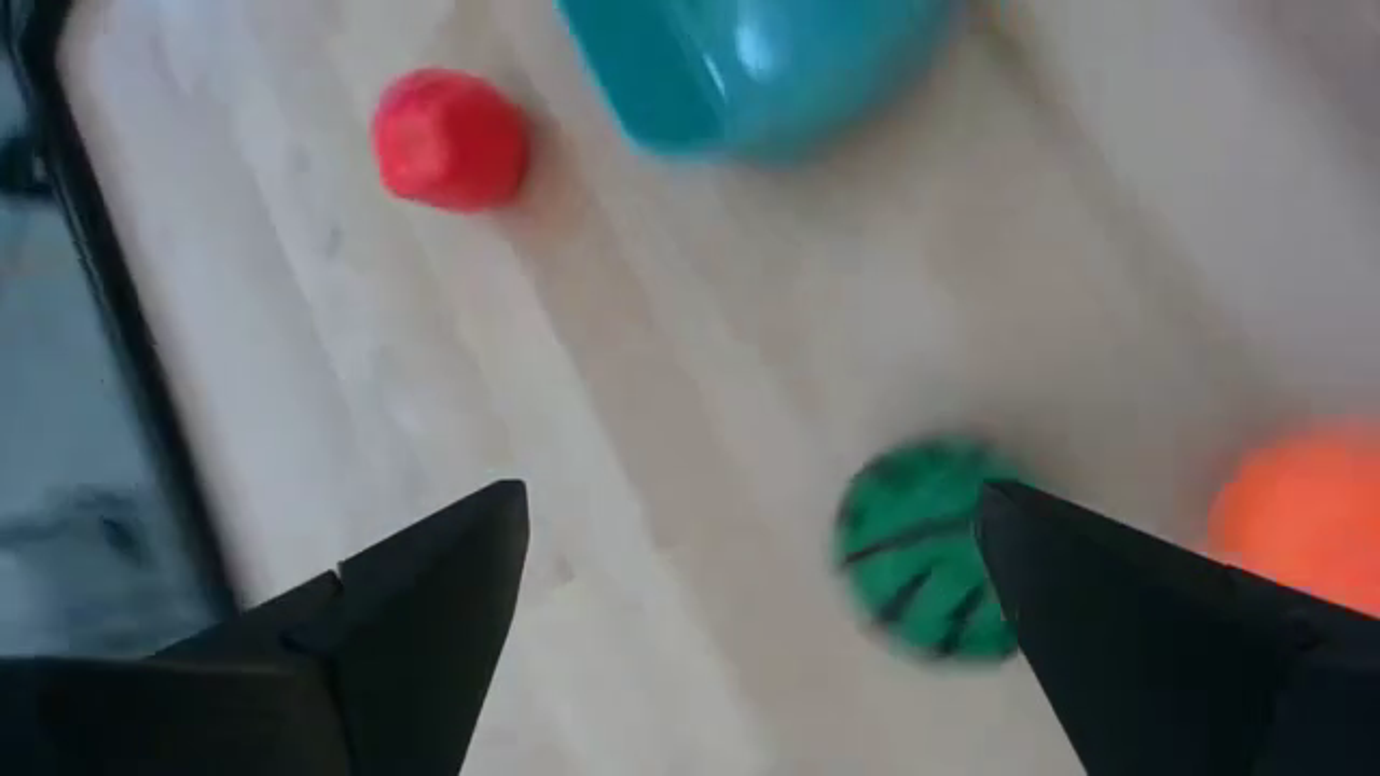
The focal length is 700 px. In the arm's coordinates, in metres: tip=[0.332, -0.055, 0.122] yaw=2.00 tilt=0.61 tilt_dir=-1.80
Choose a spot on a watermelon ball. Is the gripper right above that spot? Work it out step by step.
Watermelon ball: pixel (932, 576)
Spot straight below the gripper: (888, 470)
Error right in the image ~ 0.013 m
Error up in the image ~ -0.025 m
Image right, in the arm's axes = (cos(yaw), sin(yaw)) = (cos(2.00), sin(2.00)) = (-0.416, 0.909)
Image up, in the arm's axes = (-sin(yaw), cos(yaw)) = (-0.909, -0.416)
Move = error right * image right + error up * image up = 0.013 * (-0.416, 0.909) + (-0.025) * (-0.909, -0.416) = (0.017, 0.022) m
Target = tip + move = (0.332, -0.055) + (0.017, 0.022) = (0.349, -0.033) m
Length of the move = sqrt(0.017**2 + 0.022**2) = 0.028 m
Lined up (within 0.02 m)? 0.028 >= 0.02, so no
